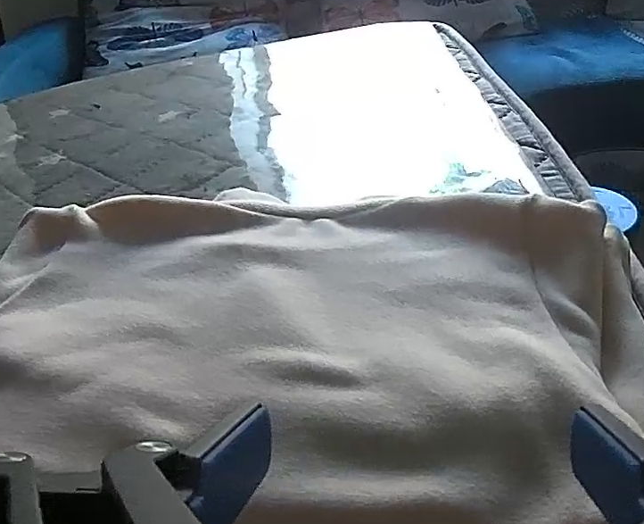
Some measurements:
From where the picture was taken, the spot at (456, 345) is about 7.9 in away.
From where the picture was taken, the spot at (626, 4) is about 68.1 in away.
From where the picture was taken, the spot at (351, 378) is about 7.7 in away.
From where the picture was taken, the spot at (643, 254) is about 52.0 in away.
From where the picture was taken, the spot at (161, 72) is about 24.8 in away.
